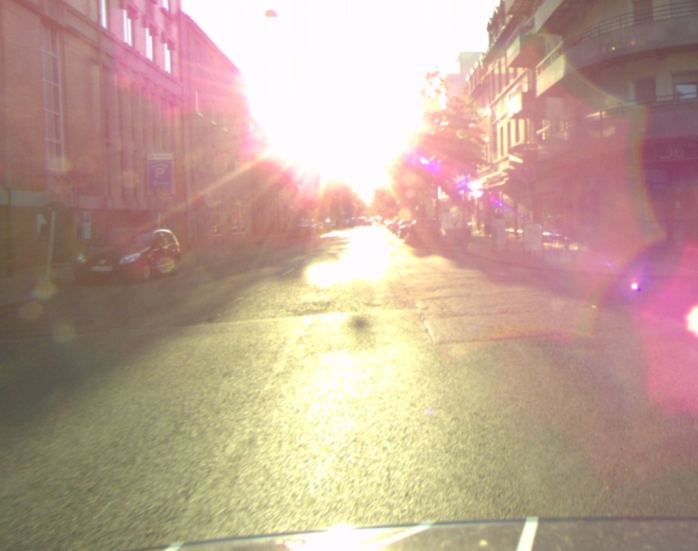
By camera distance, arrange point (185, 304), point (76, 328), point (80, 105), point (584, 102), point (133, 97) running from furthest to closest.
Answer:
point (133, 97) > point (80, 105) > point (584, 102) > point (185, 304) > point (76, 328)

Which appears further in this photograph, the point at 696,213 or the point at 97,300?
the point at 696,213

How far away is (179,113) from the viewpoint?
120 ft

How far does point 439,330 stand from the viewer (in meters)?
8.49

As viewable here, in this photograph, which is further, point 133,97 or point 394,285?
point 133,97

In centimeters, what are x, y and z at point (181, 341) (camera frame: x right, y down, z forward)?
(-209, 88, 946)

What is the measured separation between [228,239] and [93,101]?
21029 millimetres

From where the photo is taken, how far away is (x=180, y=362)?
7910 mm

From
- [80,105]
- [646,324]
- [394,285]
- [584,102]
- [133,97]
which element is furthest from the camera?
[133,97]

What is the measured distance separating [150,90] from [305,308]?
23760mm

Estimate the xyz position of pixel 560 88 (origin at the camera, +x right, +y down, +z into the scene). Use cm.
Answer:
(923, -819, 2422)

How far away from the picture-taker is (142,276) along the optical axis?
62.7 ft

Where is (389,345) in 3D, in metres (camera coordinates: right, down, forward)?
(0.59, 0.88, 7.74)

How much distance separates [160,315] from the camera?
40.2ft

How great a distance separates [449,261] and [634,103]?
8841 millimetres

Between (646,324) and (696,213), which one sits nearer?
(646,324)

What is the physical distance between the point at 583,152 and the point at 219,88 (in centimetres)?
3101

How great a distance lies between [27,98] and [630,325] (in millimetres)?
20616

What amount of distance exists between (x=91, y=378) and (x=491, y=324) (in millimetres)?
4763

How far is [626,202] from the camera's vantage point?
19.0 meters

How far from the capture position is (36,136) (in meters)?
22.6

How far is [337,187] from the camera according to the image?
81.5 metres

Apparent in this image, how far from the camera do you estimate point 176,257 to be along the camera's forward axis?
2161cm
